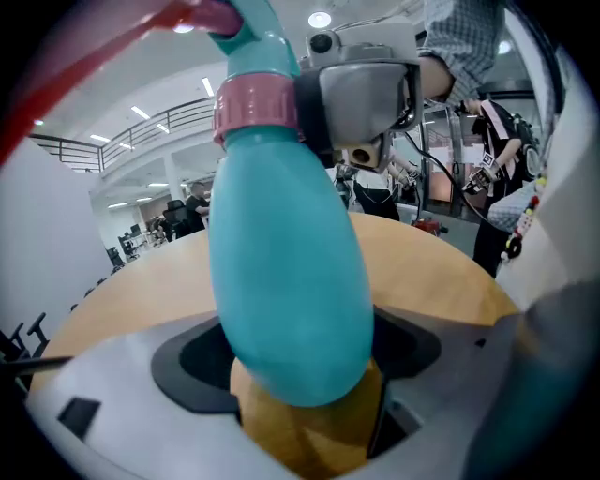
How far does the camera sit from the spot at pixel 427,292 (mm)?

124 mm.

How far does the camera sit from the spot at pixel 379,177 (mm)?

1118 mm.

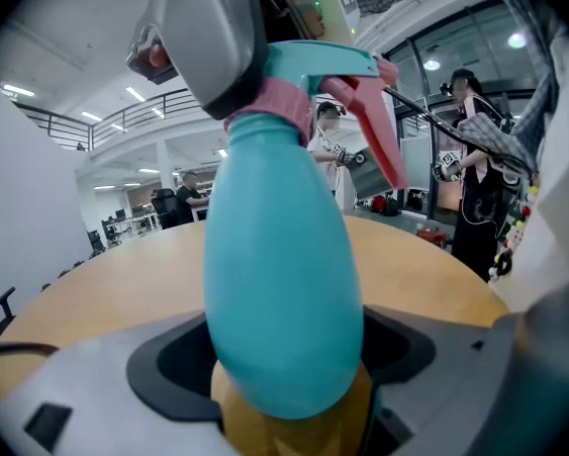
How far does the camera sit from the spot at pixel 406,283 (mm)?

158 mm.

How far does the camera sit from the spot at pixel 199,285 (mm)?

200 mm.

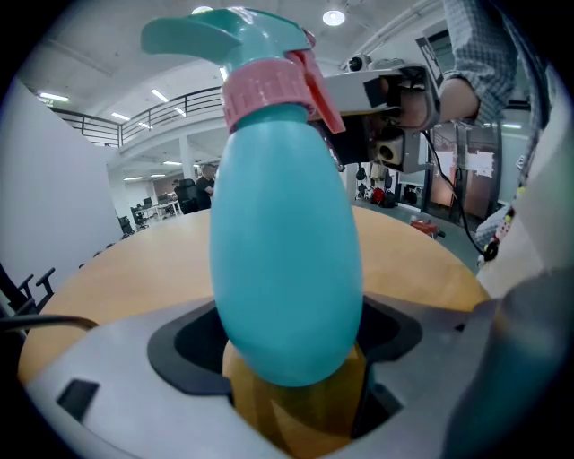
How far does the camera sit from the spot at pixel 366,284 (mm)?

145 mm.

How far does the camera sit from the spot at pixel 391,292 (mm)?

125 mm.

